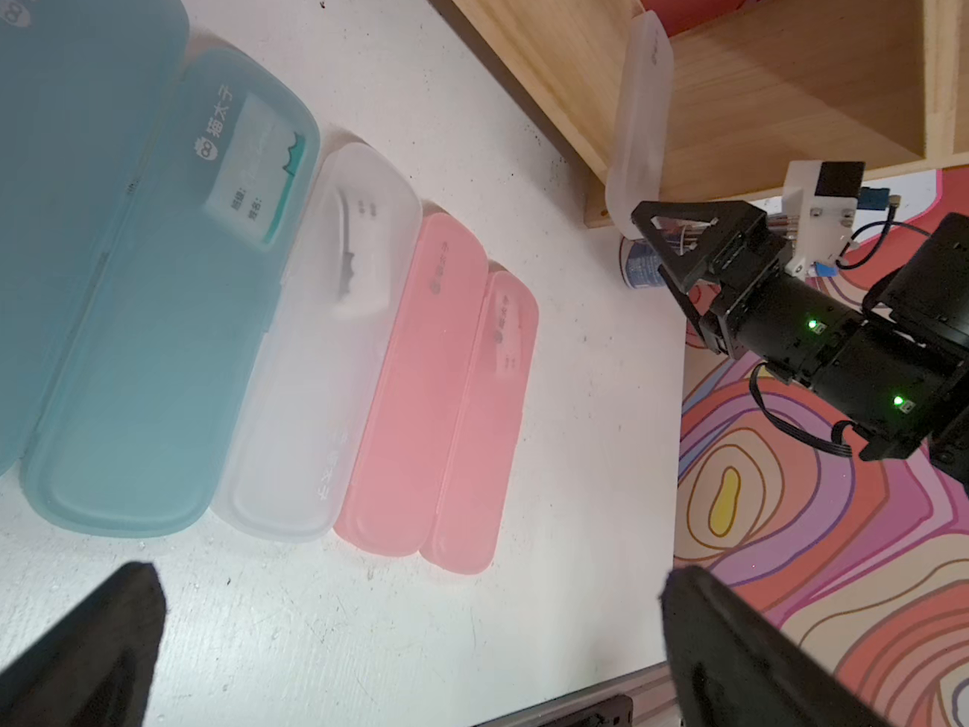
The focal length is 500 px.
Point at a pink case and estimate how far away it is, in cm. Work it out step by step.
Pixel: (390, 502)
Endpoints: (375, 553), (468, 231)
Apparent span = sqrt((468 - 375)^2 + (553 - 231)^2) = 335 px
Actual span ≈ 21.7 cm
Distance = focal length * actual span / apparent span = 500 * 21.7 / 335 = 32.4 cm
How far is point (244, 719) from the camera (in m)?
0.254
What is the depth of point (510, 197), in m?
0.448
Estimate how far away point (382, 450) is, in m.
0.315
